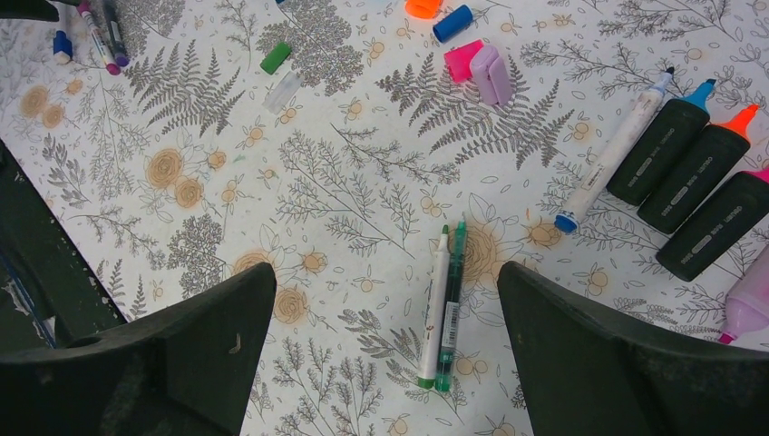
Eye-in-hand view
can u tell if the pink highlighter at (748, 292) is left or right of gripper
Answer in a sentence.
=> Horizontally, the pink highlighter at (748, 292) is offset from the gripper to the right.
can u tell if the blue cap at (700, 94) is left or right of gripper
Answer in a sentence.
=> Horizontally, the blue cap at (700, 94) is offset from the gripper to the right.
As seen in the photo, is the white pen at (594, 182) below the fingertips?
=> No.
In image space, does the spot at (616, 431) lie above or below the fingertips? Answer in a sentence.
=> The spot at (616, 431) appears below the fingertips in the picture.
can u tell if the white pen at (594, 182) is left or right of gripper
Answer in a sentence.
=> Horizontally, the white pen at (594, 182) is offset from the gripper to the right.
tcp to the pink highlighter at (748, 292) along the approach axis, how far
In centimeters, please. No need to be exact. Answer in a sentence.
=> Measured along the approach axis, the fingertips are short of the pink highlighter at (748, 292) by 3 centimeters.
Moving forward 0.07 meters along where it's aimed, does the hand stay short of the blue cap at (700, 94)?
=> Yes.
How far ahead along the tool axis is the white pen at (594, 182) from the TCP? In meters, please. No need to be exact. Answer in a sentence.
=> The white pen at (594, 182) lies ahead of the gripper tips, along the gripper axis, by 0.11 meters.
